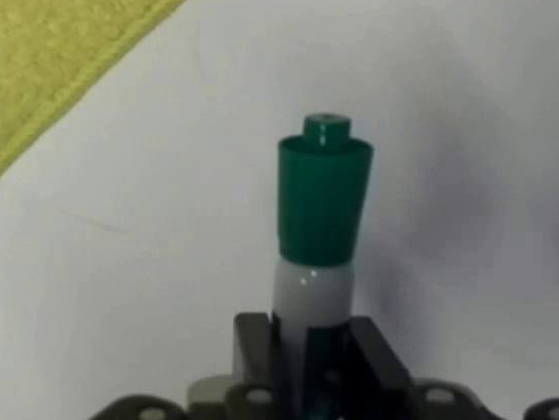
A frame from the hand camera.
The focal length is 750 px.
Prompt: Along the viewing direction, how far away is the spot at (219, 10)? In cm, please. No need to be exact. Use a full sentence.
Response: From the lens, the spot at (219, 10) is about 20 centimeters away.

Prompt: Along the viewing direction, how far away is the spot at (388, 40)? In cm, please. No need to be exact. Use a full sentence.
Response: From the lens, the spot at (388, 40) is about 21 centimeters away.

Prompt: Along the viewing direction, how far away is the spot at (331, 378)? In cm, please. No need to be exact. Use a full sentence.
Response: From the lens, the spot at (331, 378) is about 16 centimeters away.

